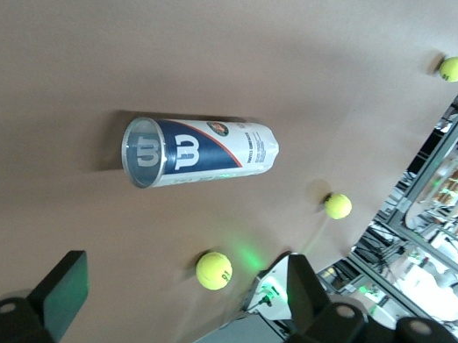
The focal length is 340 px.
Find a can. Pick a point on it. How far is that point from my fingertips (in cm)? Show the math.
Where the fingertips would meet: at (187, 272), depth ≈ 16.4 cm
Can: at (199, 152), depth ≈ 36.8 cm
Forward = object depth - fingertip depth = 36.8 - 16.4 = 20.4 cm
Right of the fingertips ≈ 0.0 cm
Down from the fingertips ≈ -5.4 cm
Straight-line distance = sqrt(forward^2 + right^2 + down^2) = sqrt(20.4^2 + 0.0^2 + (-5.4)^2) = 21.1 cm
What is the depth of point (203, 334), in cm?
87.9
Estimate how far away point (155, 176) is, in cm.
34.3
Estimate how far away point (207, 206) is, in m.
0.562
